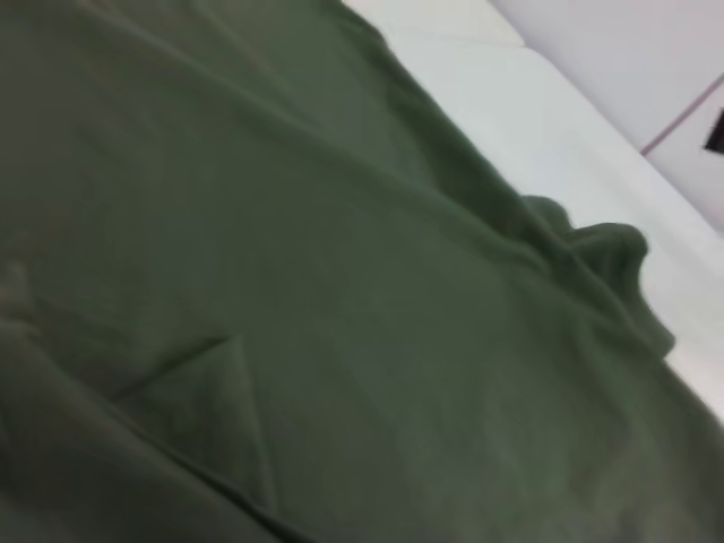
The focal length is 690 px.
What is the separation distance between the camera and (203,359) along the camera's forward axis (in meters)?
0.267

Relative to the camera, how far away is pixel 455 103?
575 millimetres

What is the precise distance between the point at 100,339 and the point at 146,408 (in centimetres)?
3.0

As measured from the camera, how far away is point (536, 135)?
2.072ft

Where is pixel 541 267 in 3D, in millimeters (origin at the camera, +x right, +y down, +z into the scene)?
(117, -5, 432)

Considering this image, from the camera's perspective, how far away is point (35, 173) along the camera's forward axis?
277 millimetres

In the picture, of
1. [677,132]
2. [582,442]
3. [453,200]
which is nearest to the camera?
[582,442]

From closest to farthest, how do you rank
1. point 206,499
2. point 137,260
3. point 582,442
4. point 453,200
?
1. point 206,499
2. point 137,260
3. point 582,442
4. point 453,200

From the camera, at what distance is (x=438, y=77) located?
1.935 feet

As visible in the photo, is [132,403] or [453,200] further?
[453,200]

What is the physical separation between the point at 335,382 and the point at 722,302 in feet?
1.492

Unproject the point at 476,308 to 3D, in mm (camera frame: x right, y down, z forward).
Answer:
(68, 18, 384)

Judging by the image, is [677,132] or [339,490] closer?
[339,490]

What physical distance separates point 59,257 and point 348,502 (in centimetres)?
14.3

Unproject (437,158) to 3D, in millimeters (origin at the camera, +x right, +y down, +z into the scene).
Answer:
(56, -80, 467)

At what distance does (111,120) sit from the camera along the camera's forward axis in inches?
12.65

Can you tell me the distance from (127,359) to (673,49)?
0.697 metres

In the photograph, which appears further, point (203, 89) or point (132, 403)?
point (203, 89)

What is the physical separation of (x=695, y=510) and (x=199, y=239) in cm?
29.3

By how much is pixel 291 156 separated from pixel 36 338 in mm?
185

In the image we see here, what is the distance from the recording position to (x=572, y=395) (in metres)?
0.377

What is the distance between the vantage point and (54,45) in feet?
1.096

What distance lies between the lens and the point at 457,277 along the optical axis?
39.3 cm
